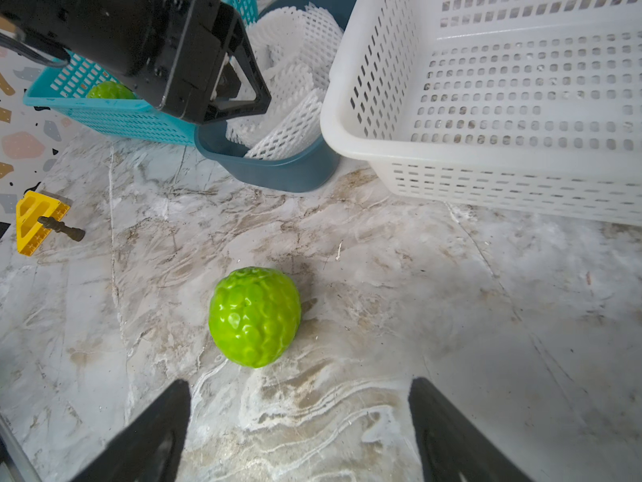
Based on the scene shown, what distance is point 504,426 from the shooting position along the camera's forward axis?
18.2 cm

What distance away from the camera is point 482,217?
234mm

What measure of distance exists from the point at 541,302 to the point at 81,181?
2.082 feet

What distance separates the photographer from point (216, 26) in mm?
149

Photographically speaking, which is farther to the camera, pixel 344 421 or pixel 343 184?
pixel 343 184

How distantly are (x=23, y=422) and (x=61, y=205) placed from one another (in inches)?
11.56

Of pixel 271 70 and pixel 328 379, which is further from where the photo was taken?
pixel 271 70

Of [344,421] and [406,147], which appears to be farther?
[344,421]

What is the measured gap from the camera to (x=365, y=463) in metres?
0.192

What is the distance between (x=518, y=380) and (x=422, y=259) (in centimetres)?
9.6

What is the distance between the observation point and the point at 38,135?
520mm

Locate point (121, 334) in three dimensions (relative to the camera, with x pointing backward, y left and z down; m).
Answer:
(-0.293, 0.229, 0.100)

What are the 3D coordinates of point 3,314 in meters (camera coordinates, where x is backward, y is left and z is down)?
(-0.367, 0.475, 0.102)

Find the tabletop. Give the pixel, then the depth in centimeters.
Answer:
(464, 333), 20.7 centimeters

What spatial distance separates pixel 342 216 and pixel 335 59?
12.5 centimetres

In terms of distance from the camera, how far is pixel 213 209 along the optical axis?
32.5 cm

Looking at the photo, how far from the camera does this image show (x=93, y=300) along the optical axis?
1.069 ft

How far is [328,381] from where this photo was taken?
0.718 ft
